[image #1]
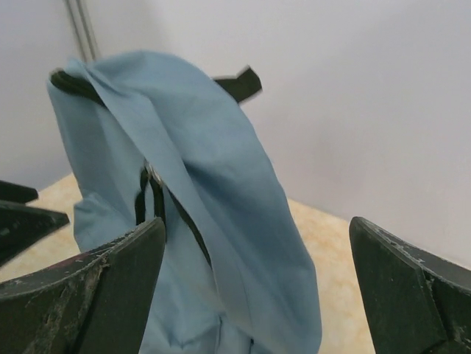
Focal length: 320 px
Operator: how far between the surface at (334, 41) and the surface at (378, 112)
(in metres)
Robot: 0.14 meters
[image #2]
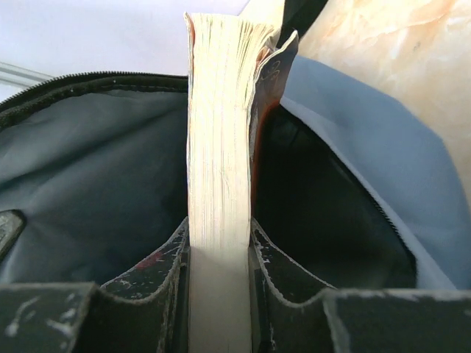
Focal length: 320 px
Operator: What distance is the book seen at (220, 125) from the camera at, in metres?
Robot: 0.12 meters
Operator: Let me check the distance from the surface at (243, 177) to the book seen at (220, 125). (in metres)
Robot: 0.02 meters
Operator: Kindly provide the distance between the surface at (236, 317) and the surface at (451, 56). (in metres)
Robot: 0.23 meters
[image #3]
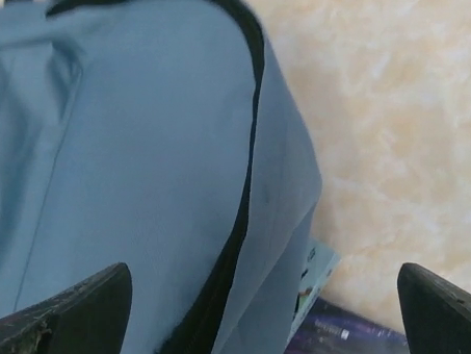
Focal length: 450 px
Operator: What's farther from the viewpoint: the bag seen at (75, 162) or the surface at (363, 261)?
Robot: the surface at (363, 261)
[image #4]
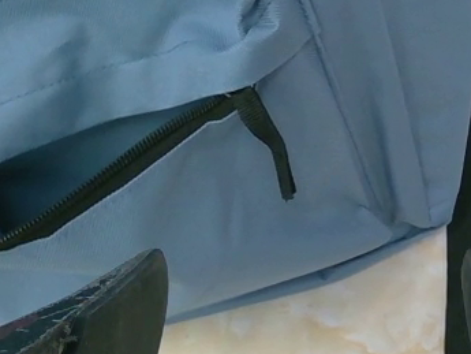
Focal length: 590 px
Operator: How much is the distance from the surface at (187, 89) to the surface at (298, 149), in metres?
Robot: 0.05 meters
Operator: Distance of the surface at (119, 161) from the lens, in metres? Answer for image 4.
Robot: 0.23 meters
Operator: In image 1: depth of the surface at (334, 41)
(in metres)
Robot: 0.49 meters
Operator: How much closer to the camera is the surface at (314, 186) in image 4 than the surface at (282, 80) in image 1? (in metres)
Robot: 0.30 meters
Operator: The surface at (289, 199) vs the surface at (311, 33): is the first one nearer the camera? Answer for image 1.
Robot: no
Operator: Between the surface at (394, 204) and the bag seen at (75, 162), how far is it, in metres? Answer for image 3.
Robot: 0.22 meters
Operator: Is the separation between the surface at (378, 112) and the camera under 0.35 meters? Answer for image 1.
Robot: no
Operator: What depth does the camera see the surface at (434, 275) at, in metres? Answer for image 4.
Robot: 0.35 meters
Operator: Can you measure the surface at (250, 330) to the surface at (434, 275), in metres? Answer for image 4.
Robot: 0.12 meters
